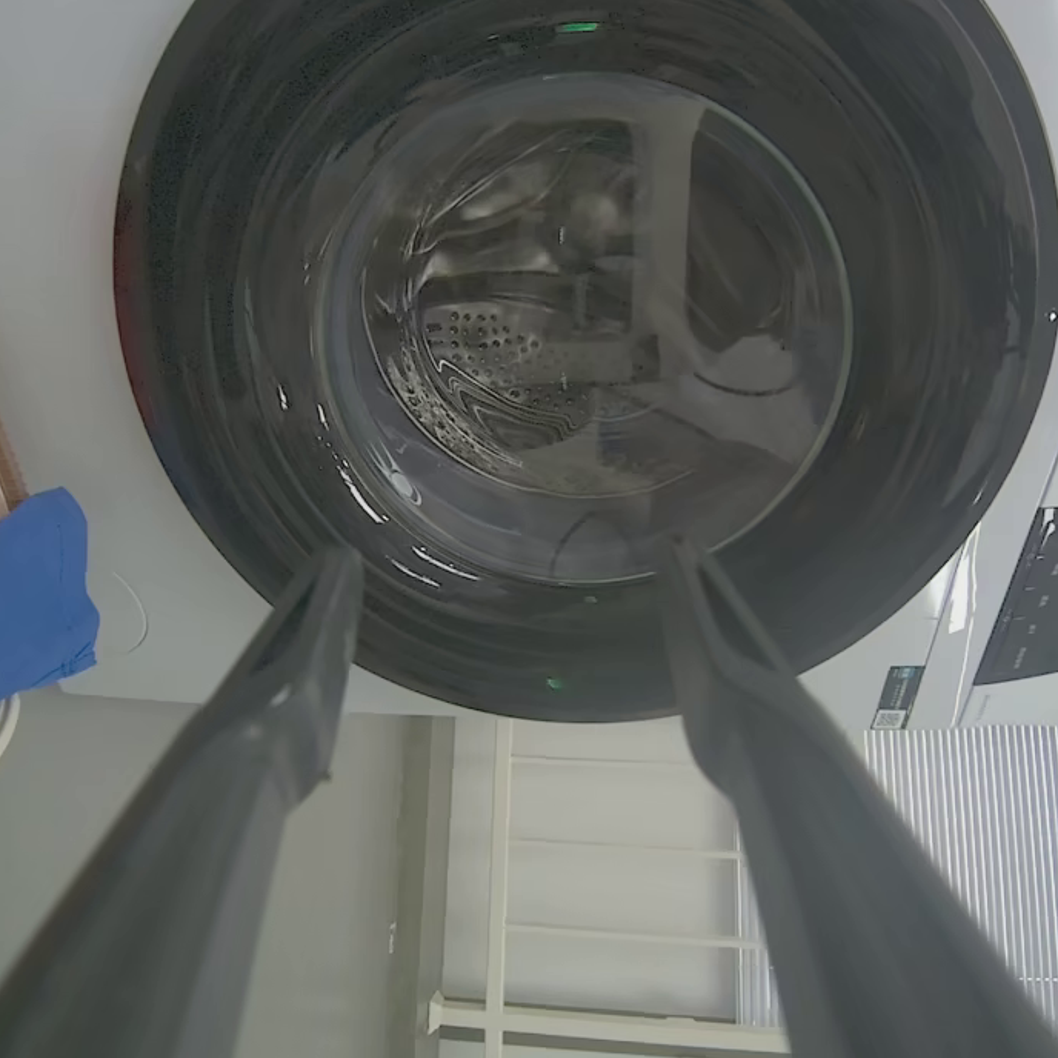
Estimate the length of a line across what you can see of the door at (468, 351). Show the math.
Actual span ≈ 48.8 cm
Endpoints: (125, 351), (1048, 351)
Span in the image = 1048 - 125 = 923 px
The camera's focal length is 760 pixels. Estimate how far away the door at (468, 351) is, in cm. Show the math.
Depth = focal length * actual span / span in the image = 760 * 48.8 / 923 = 40.2 cm
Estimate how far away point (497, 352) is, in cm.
48.4
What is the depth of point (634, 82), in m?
0.367
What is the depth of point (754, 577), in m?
0.478
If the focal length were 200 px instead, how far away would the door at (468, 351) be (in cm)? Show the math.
Depth = focal length * actual span / span in the image = 200 * 48.8 / 923 = 10.6 cm
